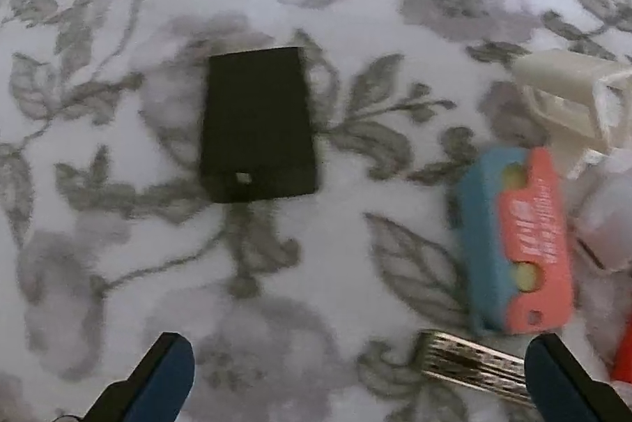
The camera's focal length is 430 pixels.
1. How wide is the black box, for grasping purposes? Use cm. Reply in plain English.
The black box: about 3.8 centimeters.
2. How much distance lies between the black box at pixel (255, 138) and the grey floral cloth at pixel (8, 226), point to point? Use cm. Reply in plain English.
Around 12.9 centimeters.
3. Need depth of the grey floral cloth from the camera. Use cm. Reply in plain English.
Roughly 14.7 centimeters.
